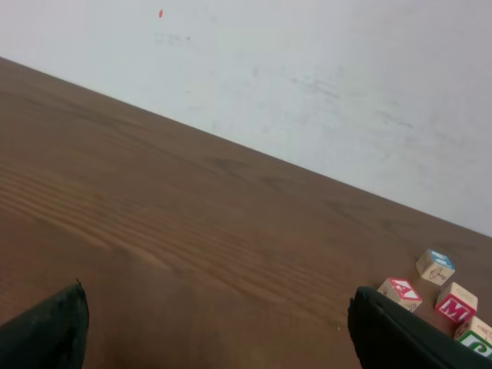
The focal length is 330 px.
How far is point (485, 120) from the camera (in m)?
0.532
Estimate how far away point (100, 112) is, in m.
0.544
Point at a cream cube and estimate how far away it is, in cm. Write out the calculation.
Position in the image: (435, 265)
Opposite edges: (423, 278), (445, 256)
Size in pixels = sqrt((445 - 423)^2 + (278 - 256)^2) = 31 px
Actual size ≈ 4.2 cm
Depth = focal length * actual size / size in pixels = 330 * 4.2 / 31 = 44.7 cm
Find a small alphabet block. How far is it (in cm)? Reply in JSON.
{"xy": [396, 288], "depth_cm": 35.6}
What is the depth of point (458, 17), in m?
0.474
